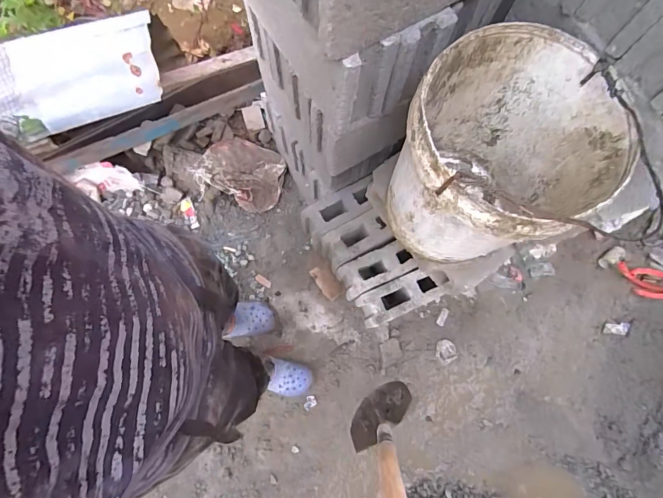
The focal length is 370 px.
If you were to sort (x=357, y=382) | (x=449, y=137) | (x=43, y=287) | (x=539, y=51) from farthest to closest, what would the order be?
(x=357, y=382) > (x=449, y=137) > (x=539, y=51) > (x=43, y=287)

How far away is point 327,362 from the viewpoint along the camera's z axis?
4.365ft

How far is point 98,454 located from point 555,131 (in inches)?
29.57

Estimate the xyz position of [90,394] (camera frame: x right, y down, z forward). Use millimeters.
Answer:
(-160, 96, 246)

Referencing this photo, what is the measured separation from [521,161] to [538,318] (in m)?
0.856

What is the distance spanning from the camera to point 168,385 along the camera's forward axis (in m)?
0.317

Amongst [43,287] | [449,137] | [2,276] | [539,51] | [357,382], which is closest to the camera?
[2,276]

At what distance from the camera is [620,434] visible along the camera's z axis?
4.054 feet

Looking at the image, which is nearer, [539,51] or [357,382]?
[539,51]

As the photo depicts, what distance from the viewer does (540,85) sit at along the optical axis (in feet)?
1.991

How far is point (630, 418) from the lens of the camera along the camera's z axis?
1.250 m

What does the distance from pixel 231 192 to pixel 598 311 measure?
1.398 meters

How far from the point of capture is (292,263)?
1.398 m

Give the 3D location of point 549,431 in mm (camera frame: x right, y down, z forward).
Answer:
(745, 625, 1271)

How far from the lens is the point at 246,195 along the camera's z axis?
52.51 inches

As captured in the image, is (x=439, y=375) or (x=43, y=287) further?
(x=439, y=375)

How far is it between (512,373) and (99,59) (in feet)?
5.108

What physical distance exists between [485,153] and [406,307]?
43.4cm

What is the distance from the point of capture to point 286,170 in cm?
145.0

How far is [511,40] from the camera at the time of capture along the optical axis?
55.7cm

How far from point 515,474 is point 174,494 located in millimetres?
1124

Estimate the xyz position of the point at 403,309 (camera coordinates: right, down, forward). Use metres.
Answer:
(0.195, 0.163, 1.003)

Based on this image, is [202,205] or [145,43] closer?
[145,43]
